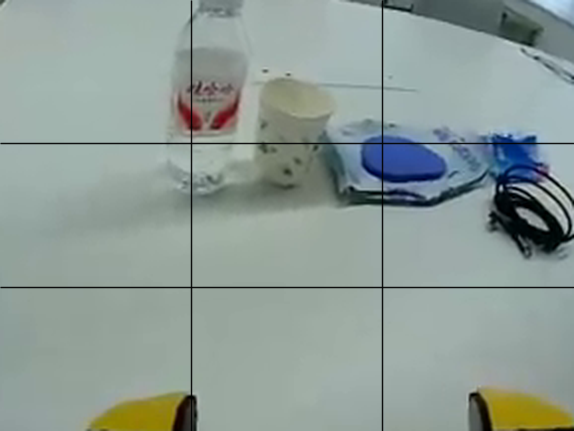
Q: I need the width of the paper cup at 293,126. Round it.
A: 5 centimeters
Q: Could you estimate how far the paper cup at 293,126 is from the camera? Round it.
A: 33 centimeters
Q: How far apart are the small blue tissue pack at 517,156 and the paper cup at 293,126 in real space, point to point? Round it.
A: 37 centimeters
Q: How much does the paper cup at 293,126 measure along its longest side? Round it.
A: 10 centimeters
